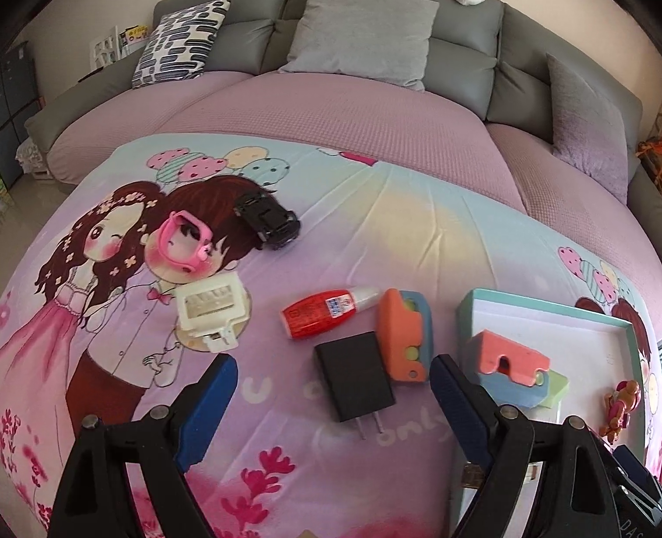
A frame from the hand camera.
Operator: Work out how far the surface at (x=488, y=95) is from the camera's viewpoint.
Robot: 62.5 centimeters
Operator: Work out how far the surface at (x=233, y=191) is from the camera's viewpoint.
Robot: 26.5 centimeters
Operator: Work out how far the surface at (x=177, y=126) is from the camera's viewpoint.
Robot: 41.2 centimeters
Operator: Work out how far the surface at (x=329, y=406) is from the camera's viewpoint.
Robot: 16.0 centimeters
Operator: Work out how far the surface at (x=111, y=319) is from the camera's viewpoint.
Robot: 17.5 centimeters
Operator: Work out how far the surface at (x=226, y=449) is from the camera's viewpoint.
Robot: 13.4 centimeters
